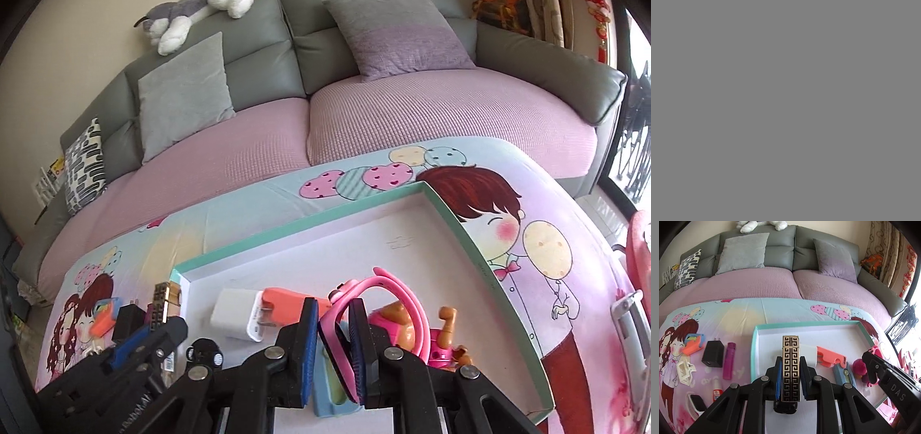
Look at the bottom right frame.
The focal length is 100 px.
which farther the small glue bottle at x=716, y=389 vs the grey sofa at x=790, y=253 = the grey sofa
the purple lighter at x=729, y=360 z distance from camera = 0.167 m
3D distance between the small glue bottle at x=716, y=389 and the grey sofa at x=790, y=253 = 0.978 m
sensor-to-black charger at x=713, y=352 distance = 0.153 m
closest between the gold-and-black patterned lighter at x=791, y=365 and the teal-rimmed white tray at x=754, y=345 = the gold-and-black patterned lighter
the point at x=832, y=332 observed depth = 0.243 m
